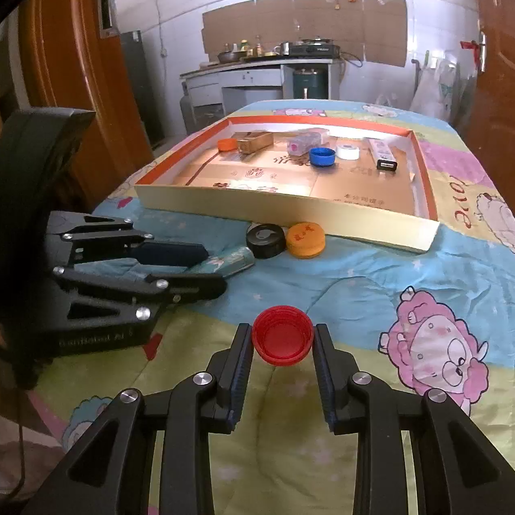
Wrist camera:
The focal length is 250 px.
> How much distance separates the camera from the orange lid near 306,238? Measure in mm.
182 millimetres
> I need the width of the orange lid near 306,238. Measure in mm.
28 millimetres
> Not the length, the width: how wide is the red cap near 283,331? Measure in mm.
29 millimetres
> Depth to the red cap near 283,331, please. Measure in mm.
120 millimetres
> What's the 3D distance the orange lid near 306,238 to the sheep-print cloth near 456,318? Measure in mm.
123 millimetres
